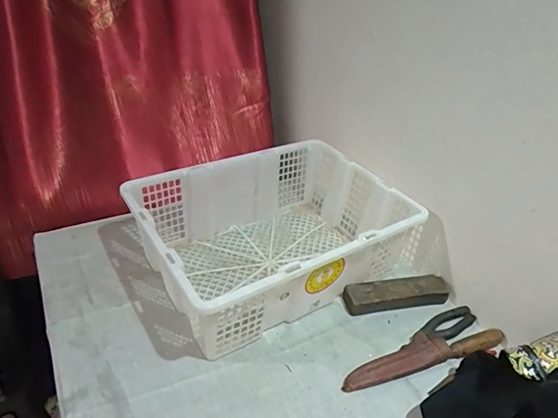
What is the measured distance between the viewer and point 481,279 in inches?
30.70

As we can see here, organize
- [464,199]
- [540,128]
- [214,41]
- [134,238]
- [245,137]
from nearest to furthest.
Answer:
[540,128]
[464,199]
[134,238]
[214,41]
[245,137]

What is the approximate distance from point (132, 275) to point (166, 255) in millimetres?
219

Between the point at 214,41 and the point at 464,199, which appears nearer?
the point at 464,199

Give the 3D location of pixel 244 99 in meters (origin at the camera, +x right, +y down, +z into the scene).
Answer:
(-0.089, -0.281, 1.108)

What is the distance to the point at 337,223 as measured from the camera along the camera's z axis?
3.281 ft

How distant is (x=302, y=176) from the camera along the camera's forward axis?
3.394 ft

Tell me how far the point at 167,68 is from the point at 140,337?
62.7cm

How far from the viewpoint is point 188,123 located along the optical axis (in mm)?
1065

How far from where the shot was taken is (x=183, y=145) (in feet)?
3.573

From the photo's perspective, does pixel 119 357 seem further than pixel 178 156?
No

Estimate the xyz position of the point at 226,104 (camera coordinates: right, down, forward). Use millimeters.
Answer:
(-133, -263, 1084)

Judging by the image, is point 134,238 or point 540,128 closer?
point 540,128

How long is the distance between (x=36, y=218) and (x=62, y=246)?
133mm

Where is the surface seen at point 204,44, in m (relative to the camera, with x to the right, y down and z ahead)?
(-0.176, -0.386, 1.012)

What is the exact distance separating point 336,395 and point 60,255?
0.582m

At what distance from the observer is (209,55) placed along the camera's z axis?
1.030 meters

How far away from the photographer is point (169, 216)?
2.848 ft

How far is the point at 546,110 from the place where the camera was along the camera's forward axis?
601mm

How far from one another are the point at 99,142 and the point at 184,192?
0.810ft

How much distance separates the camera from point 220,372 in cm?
67.2

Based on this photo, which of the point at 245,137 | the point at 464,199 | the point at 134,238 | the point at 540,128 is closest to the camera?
the point at 540,128

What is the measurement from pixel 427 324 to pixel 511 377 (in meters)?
0.204
